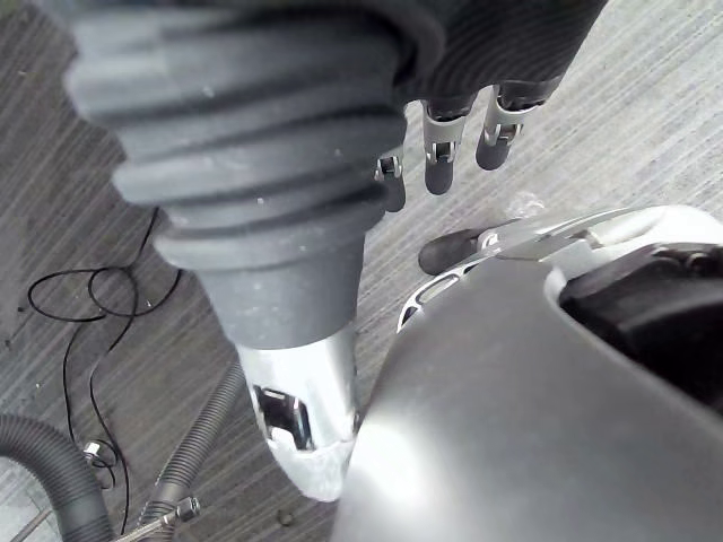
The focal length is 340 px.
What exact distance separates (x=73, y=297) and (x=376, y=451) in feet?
3.056

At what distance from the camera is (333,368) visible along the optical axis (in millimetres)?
67

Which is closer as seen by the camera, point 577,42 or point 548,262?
point 577,42

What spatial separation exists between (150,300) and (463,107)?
30.41 inches

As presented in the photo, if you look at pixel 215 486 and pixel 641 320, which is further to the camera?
pixel 215 486

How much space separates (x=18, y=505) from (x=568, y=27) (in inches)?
54.31

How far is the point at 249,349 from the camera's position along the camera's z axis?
6.4 centimetres

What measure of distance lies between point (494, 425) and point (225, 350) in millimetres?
711

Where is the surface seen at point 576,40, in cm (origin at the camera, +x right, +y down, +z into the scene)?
(5.9, -6.5, 8.8)

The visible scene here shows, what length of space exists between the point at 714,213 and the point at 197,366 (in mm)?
969

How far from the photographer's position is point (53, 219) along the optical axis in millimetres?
748

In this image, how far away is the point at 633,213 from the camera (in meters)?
0.150

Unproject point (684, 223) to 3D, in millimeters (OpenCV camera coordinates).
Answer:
(140, -27, 142)

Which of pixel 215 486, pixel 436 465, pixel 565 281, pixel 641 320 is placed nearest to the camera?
pixel 436 465

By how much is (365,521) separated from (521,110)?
14.3 cm

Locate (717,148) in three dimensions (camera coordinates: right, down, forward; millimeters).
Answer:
(577, -218, 522)

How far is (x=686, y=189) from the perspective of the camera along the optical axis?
0.534m

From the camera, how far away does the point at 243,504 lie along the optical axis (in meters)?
0.724

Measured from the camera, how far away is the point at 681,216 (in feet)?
0.474

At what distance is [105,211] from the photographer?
2.370 feet

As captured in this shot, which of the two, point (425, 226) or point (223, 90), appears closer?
point (223, 90)

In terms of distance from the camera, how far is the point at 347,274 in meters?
0.063

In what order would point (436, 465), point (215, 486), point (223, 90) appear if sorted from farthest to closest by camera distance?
point (215, 486) > point (436, 465) > point (223, 90)
